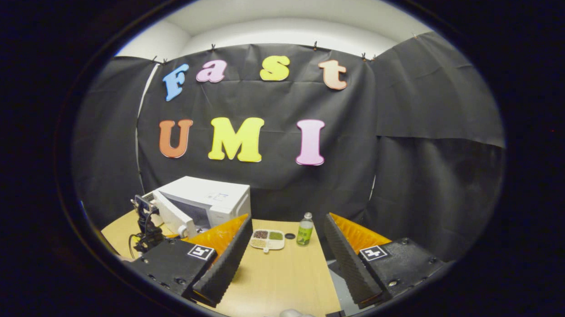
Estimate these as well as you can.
quick q: the surface at (x=218, y=208) farther from cam than the surface at (x=361, y=180)?
No.

What distance is the surface at (x=366, y=170) from the camera at? Answer in a sentence.
The camera is separated from the surface at (x=366, y=170) by 83.7cm.

What's the camera depth reading for the surface at (x=196, y=122)? Answer in a sentence.
The camera is separated from the surface at (x=196, y=122) by 83.7cm.

Depth estimate for the surface at (x=261, y=123), please. Answer in a sentence.
The surface at (x=261, y=123) is at a depth of 87.3cm.

Tell me if the surface at (x=248, y=167) is beyond 40cm from the camera.
Yes.

How far does the camera sit from the surface at (x=350, y=171)? Answer in a sentence.
The distance between the lens and the surface at (x=350, y=171) is 85.7cm.

